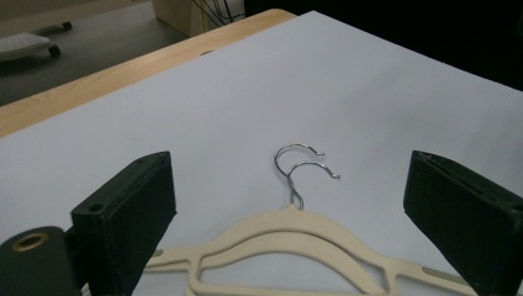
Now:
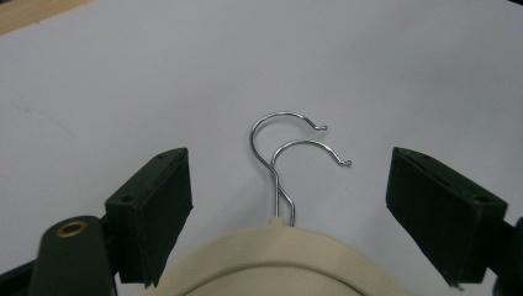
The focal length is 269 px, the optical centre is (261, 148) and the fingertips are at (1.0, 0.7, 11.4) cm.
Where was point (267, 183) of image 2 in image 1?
[285, 186]
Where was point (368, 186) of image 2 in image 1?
[352, 192]
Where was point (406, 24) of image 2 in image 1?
[384, 83]
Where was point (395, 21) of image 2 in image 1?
[376, 82]
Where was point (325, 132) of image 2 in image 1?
[323, 157]
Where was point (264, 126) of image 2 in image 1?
[283, 152]
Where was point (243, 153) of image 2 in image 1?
[270, 168]
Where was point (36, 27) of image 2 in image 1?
[132, 87]
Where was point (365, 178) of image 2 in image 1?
[352, 187]
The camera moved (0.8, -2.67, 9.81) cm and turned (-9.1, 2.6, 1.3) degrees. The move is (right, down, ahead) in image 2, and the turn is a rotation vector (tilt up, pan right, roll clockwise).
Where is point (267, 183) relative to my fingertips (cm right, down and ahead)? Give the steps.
In image 1: (285, 186)
Lens distortion: small
Without the rotation = (285, 186) rotated by (9.1, -2.6, -1.3) degrees = (273, 143)
Disparity in y = 143 − 183 = -40 px
Pixels from centre = 143 − 148 = -5 px
Depth = (focal length × move down − pixels from centre × move ahead) / disparity = (269 × (-2.67) − (-5) × 9.81) / (-40) = (-718.23 − (-49.05)) / (-40) = -669.18 / (-40) = 16.7 cm
Right of the camera = (x − centre x) × depth / focal length = (267 − 261) × 16.7 / 269 = 0.4 cm
Down from the camera = (y − centre y) × depth / focal length = (183 − 148) × 16.7 / 269 = 2.2 cm
From the fingertips = (right, down, depth) − fingertips = (0.4, 2.2, 16.7) − (1.0, 0.7, 11.4) = (-0.6, 1.5, 5.3) cm
Would the fingertips close on that exact spot? no
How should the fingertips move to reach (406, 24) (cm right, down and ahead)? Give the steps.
In image 1: (384, 83)
Lens distortion: small
Without the rotation = (384, 83) rotated by (9.1, -2.6, -1.3) degrees = (374, 35)
Disparity in x = 374 − 406 = -32 px
Pixels from centre = 374 − 261 = 113 px
Depth = (focal length × move right − pixels from centre × move ahead) / disparity = (269 × 0.8 − 113 × 9.81) / (-32) = (215.2 − 1108.53) / (-32) = -893.33 / (-32) = 27.9 cm
Right of the camera ≈ 15.1 cm
Down from the camera ≈ -13.1 cm
From the fingertips = (right, down, depth) − fingertips = (15.1, -13.1, 27.9) − (1.0, 0.7, 11.4) = (14.1, -13.8, 16.5) cm
Would the fingertips close on that exact spot? no
